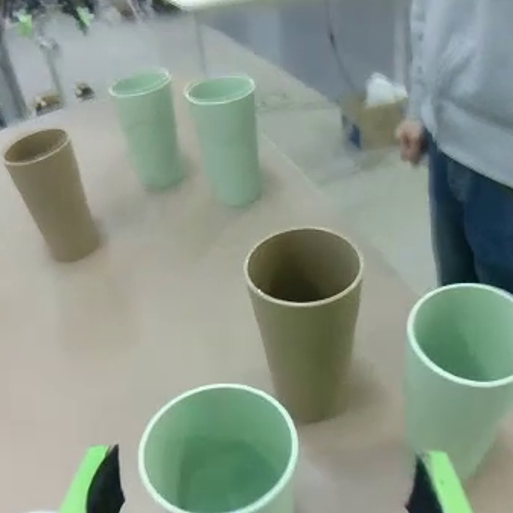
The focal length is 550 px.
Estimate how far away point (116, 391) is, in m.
0.539
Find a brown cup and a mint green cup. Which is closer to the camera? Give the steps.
Brown cup: pixel (302, 270), depth ≈ 44.5 cm
Mint green cup: pixel (221, 102), depth ≈ 62.8 cm
Comparison: 44.5 < 62.8
Closer to the camera: brown cup
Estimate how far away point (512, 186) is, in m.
0.707
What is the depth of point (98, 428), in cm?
50.8
